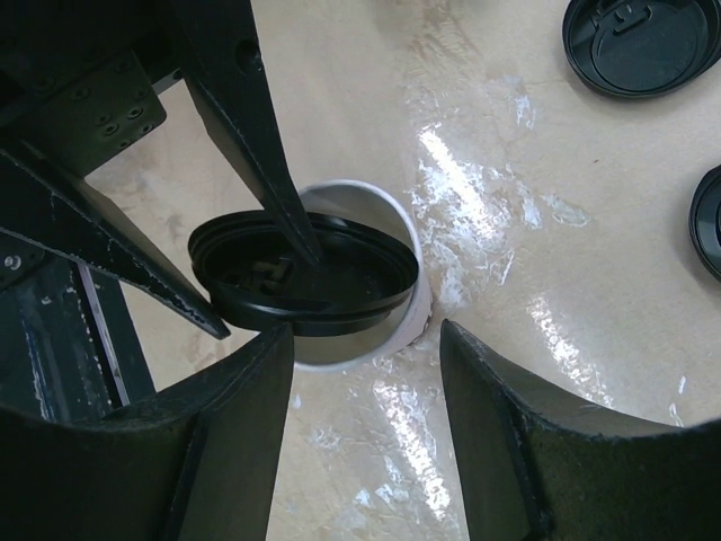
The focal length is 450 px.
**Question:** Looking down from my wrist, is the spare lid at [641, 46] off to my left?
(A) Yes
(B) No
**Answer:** B

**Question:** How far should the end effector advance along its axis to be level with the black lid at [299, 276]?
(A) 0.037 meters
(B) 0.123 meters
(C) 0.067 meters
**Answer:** A

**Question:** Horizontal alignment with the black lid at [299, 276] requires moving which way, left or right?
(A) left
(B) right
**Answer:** A

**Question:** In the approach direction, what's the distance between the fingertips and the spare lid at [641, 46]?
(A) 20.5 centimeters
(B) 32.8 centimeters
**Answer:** A

